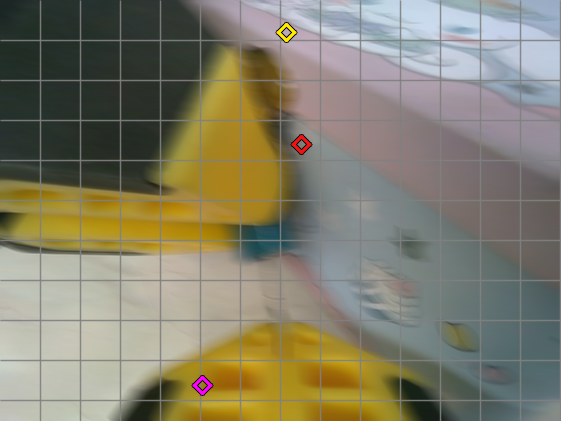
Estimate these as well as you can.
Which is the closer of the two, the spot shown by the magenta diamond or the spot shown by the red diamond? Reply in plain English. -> The spot shown by the magenta diamond is closest.
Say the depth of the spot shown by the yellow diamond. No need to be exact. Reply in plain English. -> I'd estimate 8 centimeters.
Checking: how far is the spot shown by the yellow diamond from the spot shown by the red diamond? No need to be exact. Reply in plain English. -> Somewhere around 3 centimeters.
